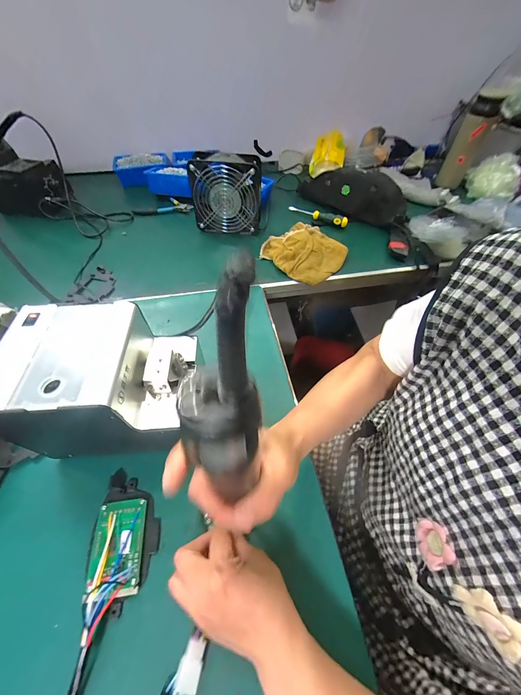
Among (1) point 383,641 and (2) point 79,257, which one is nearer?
(1) point 383,641

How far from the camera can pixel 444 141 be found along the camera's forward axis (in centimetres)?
86.1

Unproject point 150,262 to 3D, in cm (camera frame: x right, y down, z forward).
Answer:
(-28.5, -21.9, 67.9)

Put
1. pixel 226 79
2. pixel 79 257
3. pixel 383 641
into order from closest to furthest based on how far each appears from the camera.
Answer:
pixel 383 641 → pixel 79 257 → pixel 226 79

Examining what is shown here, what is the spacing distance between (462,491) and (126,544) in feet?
1.06

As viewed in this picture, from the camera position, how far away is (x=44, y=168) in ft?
2.13

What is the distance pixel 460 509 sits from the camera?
216mm

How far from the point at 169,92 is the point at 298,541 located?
174.7 centimetres

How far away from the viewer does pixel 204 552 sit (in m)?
0.25

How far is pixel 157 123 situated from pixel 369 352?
1.79 meters

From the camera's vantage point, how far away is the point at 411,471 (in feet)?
0.90

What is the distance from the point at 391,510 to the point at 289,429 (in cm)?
17.8

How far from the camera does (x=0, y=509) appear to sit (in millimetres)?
308

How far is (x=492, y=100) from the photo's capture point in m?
0.63

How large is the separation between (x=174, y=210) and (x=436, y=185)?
762 mm

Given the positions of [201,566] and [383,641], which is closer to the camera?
[201,566]

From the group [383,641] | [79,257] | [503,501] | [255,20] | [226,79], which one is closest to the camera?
[503,501]

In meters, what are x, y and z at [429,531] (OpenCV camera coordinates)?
(0.158, 0.172, 0.246)

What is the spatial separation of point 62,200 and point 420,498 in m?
0.93

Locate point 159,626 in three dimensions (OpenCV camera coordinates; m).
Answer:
(-0.095, 0.264, 0.249)

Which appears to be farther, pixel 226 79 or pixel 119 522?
pixel 226 79

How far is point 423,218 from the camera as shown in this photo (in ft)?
2.13

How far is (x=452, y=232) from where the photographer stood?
57.0 centimetres
